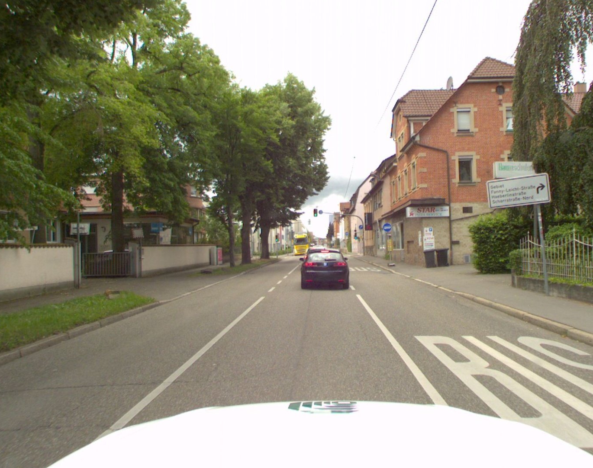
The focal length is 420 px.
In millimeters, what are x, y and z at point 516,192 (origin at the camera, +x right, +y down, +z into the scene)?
(5892, -1093, 10938)

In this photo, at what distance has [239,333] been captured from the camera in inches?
295

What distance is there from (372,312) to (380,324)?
1448 mm

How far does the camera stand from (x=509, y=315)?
887 centimetres

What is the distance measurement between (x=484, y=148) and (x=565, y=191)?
11.1m

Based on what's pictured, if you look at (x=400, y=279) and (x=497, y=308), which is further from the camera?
(x=400, y=279)

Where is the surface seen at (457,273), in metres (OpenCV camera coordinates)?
(7.54, 1.81, 19.10)

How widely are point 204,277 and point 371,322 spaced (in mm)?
15501

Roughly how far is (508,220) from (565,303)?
8208 mm

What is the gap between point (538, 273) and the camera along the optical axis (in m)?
11.9

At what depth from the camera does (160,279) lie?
69.7ft

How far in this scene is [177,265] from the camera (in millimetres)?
29115

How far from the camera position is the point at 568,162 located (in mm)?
14247

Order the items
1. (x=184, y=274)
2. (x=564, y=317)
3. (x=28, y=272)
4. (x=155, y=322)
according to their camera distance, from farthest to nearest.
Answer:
(x=184, y=274)
(x=28, y=272)
(x=155, y=322)
(x=564, y=317)

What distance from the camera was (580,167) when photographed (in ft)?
45.5

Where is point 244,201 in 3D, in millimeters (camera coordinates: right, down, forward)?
(-4048, -2557, 33657)

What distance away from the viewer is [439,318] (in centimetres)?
859

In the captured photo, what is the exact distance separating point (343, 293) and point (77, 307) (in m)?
7.41

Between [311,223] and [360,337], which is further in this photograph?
[311,223]

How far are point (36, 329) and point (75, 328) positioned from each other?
0.81 metres

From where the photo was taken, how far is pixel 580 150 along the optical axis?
1384cm

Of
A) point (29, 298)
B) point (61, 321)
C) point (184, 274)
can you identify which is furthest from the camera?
point (184, 274)

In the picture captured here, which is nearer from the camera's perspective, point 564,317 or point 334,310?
point 564,317
